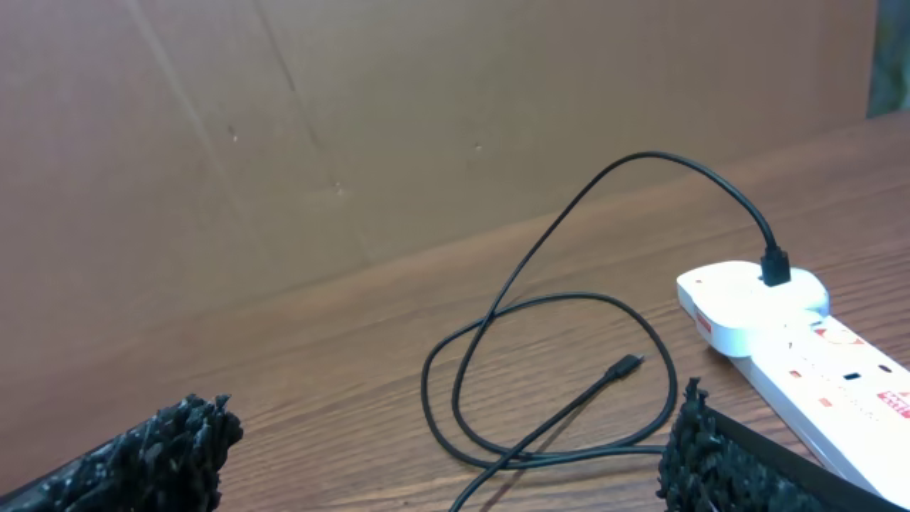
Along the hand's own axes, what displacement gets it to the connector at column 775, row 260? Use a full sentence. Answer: In gripper coordinates, the offset from the fingertips to the connector at column 775, row 260 is 7.7 in to the right, 1.9 in down and 7.1 in forward.
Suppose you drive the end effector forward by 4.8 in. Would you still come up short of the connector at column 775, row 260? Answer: yes
